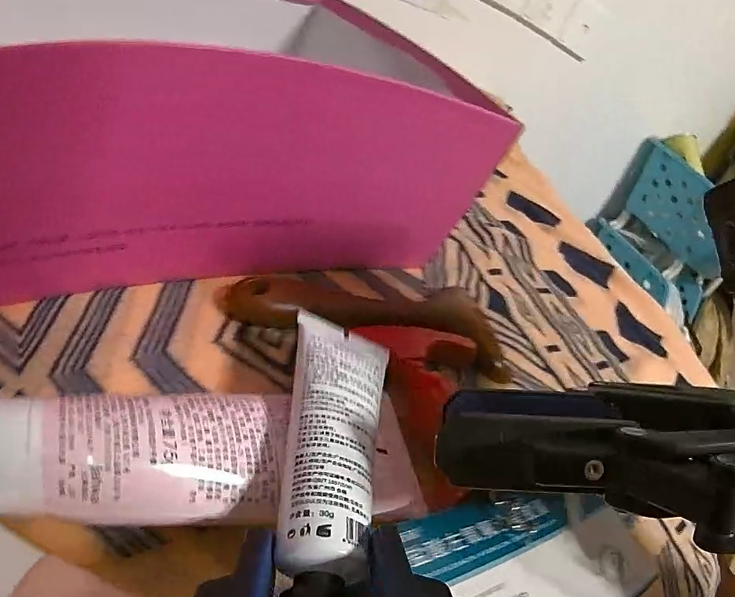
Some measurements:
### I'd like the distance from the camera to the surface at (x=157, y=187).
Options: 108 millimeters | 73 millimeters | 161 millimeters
161 millimeters

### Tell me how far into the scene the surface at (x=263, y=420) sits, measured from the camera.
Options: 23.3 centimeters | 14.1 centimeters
14.1 centimeters

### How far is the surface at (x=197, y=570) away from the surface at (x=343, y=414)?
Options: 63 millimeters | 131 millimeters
63 millimeters

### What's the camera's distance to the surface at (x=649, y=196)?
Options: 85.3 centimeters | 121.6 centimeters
85.3 centimeters

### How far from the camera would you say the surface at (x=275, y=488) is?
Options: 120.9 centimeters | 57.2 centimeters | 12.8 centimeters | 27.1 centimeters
12.8 centimeters

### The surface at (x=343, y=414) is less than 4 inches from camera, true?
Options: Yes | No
No

